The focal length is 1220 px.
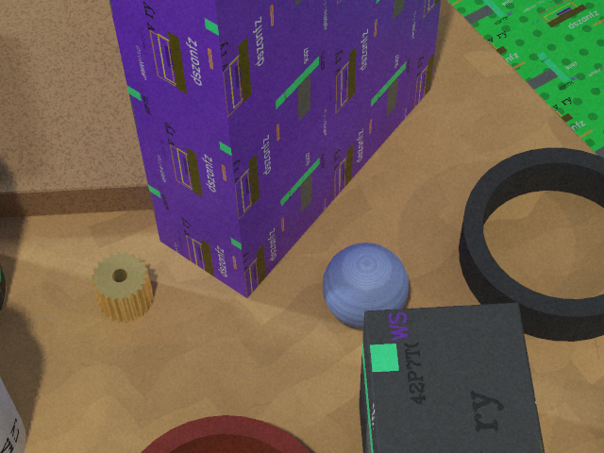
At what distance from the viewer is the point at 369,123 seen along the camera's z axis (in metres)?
0.602

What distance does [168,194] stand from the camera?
21.89 inches

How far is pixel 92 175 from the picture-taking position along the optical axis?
60.0 centimetres

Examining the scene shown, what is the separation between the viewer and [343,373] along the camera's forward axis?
564 millimetres

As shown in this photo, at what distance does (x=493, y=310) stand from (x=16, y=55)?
0.305 meters

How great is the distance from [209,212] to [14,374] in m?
0.122

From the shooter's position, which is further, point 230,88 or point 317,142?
point 317,142

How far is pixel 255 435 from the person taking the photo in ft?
1.714

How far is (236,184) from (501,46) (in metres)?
1.400

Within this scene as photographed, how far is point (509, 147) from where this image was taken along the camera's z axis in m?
0.632

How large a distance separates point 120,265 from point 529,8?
1427 millimetres

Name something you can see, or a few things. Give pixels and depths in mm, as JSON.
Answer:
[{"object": "gear", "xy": [123, 287], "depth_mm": 565}, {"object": "ball", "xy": [364, 282], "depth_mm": 547}]

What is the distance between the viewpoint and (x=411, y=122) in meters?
0.642

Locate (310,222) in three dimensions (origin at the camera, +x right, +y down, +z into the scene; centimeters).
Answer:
(0.4, -0.2, 60.4)

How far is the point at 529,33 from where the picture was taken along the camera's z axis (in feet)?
6.093

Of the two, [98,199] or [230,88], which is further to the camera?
[98,199]

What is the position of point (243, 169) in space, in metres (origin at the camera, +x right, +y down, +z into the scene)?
(-0.024, -0.024, 0.504)
